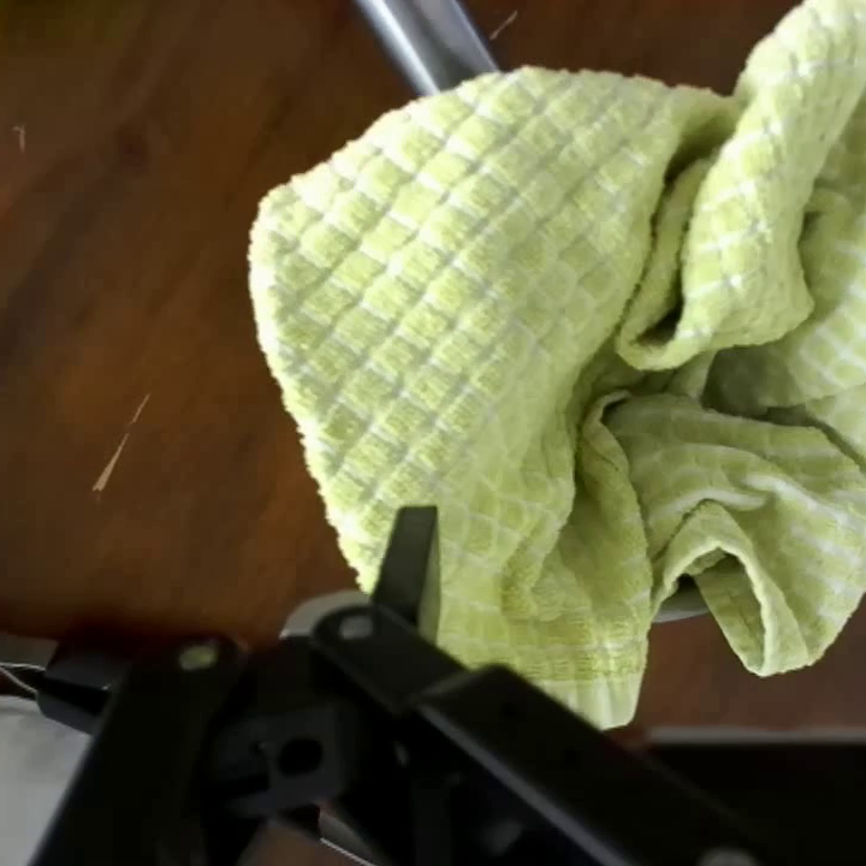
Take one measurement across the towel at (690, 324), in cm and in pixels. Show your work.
True size ≈ 17.9 cm
Edges: (611, 73), (798, 667)
Size in the image = √((798 − 611)² + (667 − 73)²) = 623 px
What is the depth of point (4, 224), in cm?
28.6
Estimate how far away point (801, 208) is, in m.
0.241
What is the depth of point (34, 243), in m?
0.290
